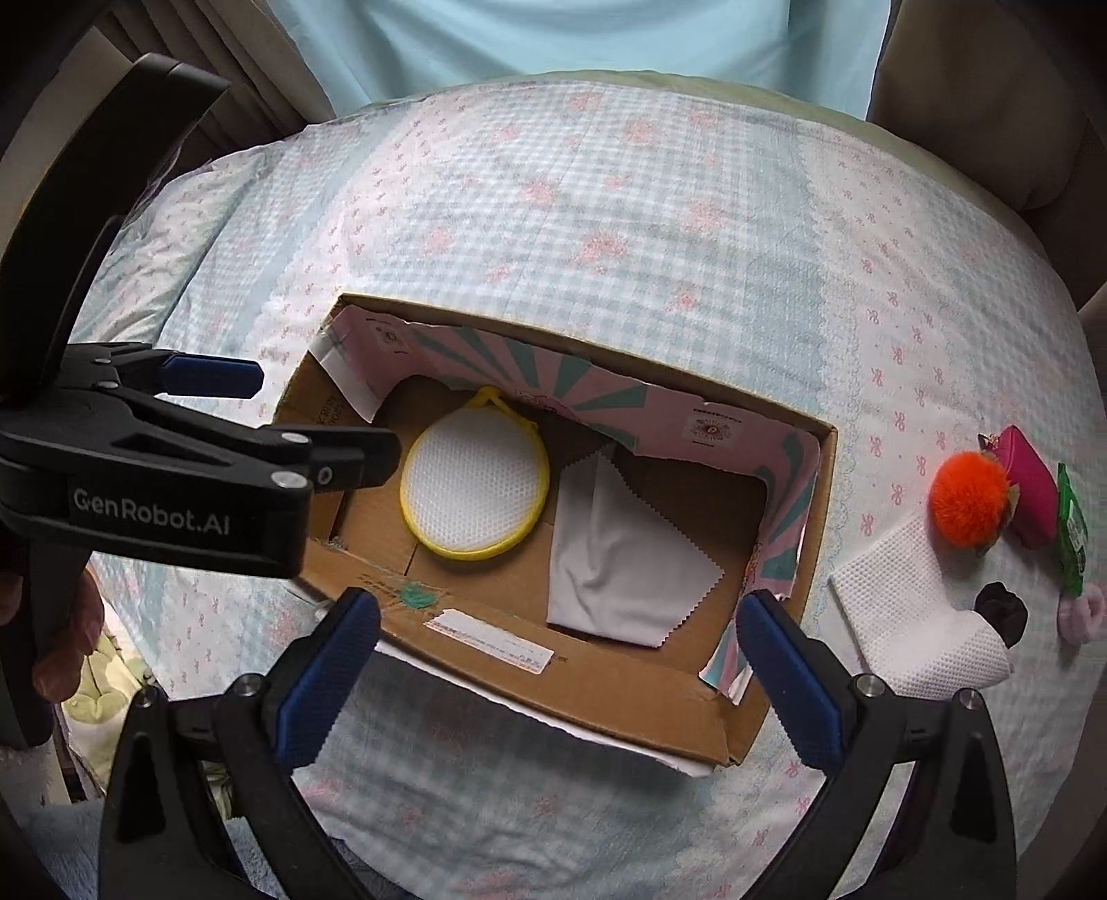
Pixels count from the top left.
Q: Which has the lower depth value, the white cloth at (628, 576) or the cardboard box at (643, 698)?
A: cardboard box
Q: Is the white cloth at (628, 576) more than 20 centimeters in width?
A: No
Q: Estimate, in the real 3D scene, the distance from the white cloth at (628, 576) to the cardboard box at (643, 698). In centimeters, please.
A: 8.7
